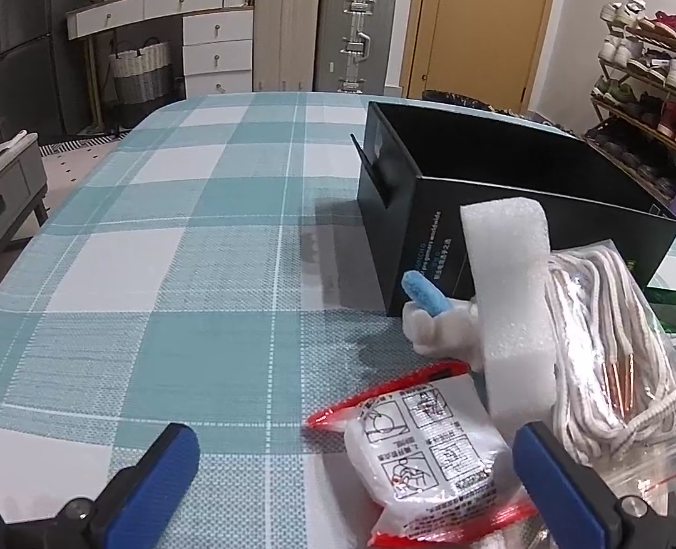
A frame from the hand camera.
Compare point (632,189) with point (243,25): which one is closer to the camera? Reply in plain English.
The closer one is point (632,189).
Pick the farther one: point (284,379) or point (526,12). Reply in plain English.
Point (526,12) is further.
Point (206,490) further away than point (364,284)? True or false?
False
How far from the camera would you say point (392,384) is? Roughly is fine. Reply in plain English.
14 cm.
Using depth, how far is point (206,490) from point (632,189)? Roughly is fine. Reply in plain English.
roughly 29 cm
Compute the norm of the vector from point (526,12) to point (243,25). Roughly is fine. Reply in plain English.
approx 177 cm
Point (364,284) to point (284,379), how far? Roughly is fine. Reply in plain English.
Around 7 cm.
